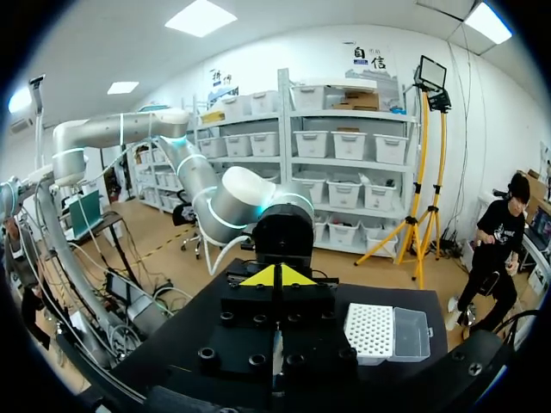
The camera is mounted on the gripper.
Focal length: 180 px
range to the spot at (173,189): 8.3 ft.
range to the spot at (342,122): 5.5 ft.
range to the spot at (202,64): 7.1 ft.
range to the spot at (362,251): 5.3 ft.
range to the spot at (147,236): 7.0 ft.
